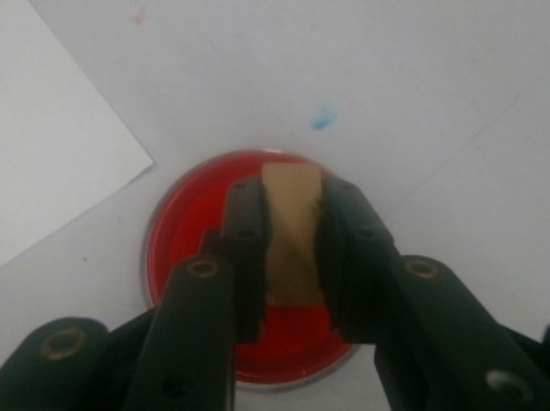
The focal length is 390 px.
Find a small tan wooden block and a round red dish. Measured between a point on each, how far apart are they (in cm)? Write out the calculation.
Small tan wooden block: at (291, 179), depth ~ 9.9 cm
Round red dish: at (298, 348), depth ~ 11.6 cm
Offset across the image ~ 5.0 cm
Depth offset = 11.6 - 9.9 = 1.7 cm
Straight-line distance = sqrt(offset across the image**2 + depth offset**2) = sqrt(5.0**2 + 1.7**2) = 5.3 cm
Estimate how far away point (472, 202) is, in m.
0.15
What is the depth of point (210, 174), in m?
0.13
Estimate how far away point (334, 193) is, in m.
0.10
